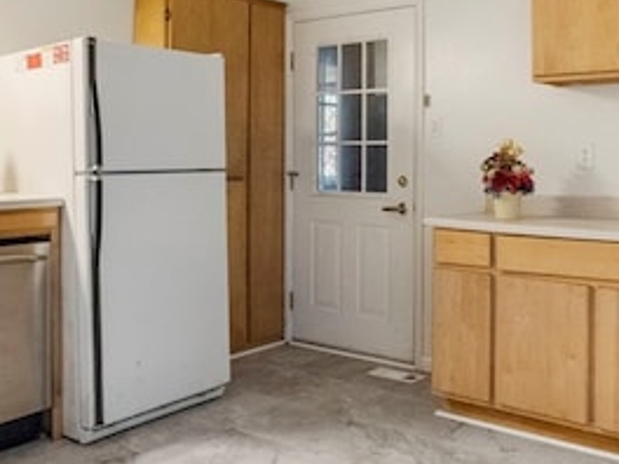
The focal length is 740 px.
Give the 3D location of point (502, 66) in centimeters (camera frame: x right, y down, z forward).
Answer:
(101, -86, 377)

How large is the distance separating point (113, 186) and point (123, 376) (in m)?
0.82

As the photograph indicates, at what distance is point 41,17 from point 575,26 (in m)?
2.60

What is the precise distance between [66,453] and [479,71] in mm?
2677

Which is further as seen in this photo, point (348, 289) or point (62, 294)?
point (348, 289)

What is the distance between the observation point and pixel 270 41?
15.3 feet

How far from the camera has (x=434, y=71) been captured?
159 inches

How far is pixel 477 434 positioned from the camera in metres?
3.21

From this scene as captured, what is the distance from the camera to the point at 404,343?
4.28 m

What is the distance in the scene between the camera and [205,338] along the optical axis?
363 centimetres

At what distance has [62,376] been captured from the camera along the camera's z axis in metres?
3.28

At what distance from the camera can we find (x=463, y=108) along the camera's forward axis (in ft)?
12.9

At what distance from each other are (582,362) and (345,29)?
8.08 ft

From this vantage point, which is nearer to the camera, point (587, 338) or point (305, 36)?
point (587, 338)

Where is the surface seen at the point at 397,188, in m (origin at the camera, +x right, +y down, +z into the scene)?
(0.51, -0.25, 4.25)

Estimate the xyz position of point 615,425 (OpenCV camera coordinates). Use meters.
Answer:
(1.21, 0.76, 2.88)

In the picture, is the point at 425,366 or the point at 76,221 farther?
the point at 425,366

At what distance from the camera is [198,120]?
3543 millimetres

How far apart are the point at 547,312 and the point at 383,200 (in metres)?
1.49

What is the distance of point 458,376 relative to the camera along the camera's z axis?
336 centimetres

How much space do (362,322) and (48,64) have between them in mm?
2287
